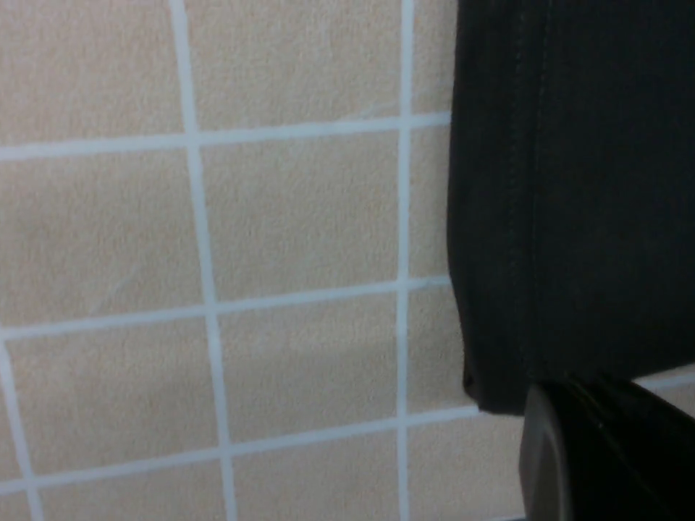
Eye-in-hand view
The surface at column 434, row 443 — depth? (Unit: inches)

7.4

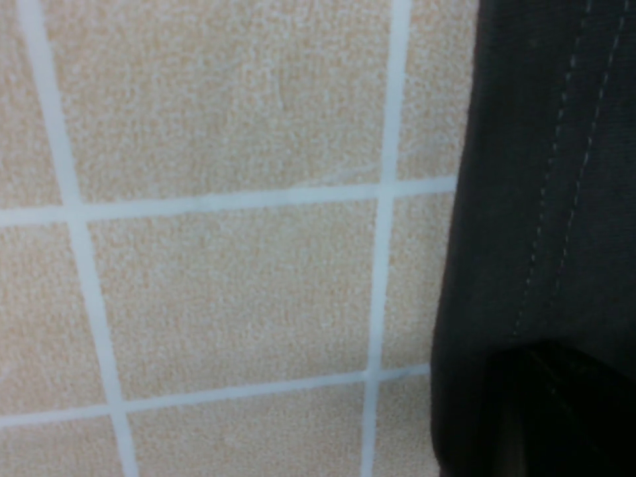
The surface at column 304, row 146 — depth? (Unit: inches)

3.6

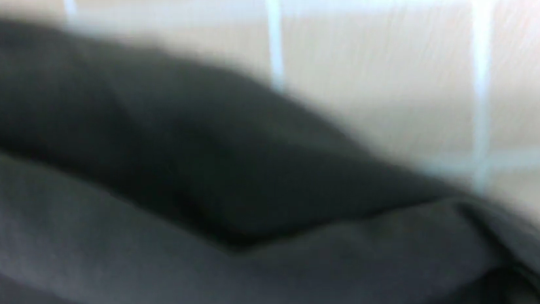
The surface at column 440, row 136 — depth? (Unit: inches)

5.4

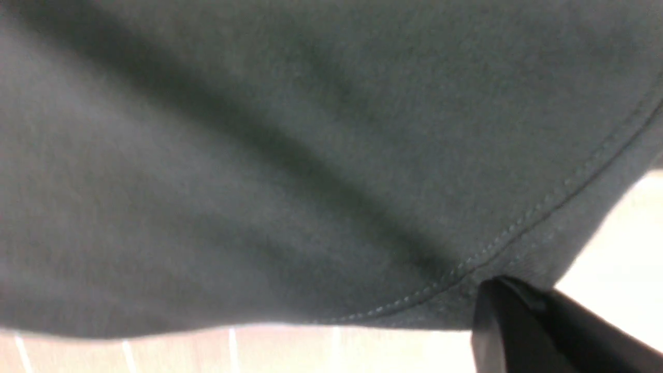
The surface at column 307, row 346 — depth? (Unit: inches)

8.3

